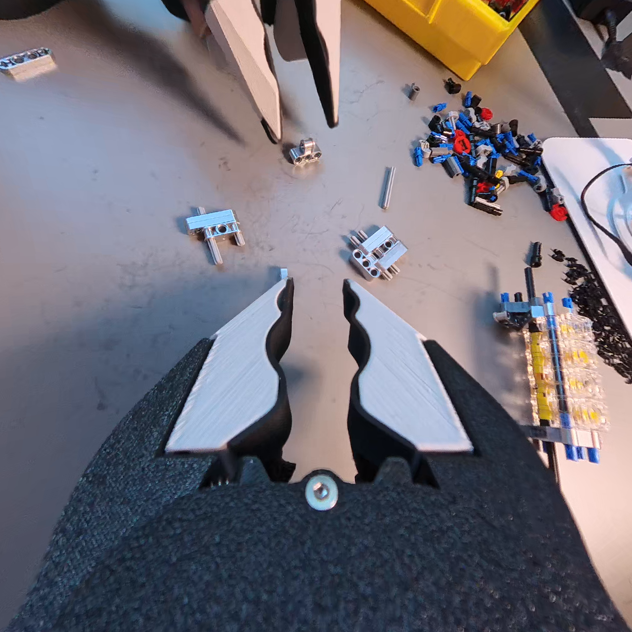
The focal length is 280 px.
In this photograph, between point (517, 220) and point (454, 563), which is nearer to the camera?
point (454, 563)

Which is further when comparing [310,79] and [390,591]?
[310,79]

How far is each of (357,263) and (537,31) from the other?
0.42 metres

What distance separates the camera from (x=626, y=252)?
230 millimetres

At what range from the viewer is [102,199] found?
0.548ft

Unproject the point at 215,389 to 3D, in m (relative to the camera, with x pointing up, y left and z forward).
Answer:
(-0.020, 0.028, 0.078)

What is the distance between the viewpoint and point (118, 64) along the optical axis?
0.19 m

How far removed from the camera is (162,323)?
156 mm

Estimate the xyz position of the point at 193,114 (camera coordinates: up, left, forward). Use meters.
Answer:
(0.141, 0.086, 0.197)

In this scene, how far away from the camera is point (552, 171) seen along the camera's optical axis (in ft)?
0.84

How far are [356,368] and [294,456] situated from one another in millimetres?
61

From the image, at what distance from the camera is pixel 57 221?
0.16 metres

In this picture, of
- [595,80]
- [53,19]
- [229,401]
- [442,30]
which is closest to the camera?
[229,401]

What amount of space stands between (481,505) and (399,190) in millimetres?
215

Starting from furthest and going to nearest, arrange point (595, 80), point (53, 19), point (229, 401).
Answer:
point (595, 80) > point (53, 19) > point (229, 401)

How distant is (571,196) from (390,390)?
307 millimetres

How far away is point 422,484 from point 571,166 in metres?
0.35

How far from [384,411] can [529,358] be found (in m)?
0.18

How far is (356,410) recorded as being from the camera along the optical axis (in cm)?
7.3

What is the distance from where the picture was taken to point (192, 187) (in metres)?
0.18

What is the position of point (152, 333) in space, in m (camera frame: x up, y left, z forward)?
(-0.009, 0.089, 0.154)

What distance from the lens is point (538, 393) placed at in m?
0.18

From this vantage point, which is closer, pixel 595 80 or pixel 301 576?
pixel 301 576
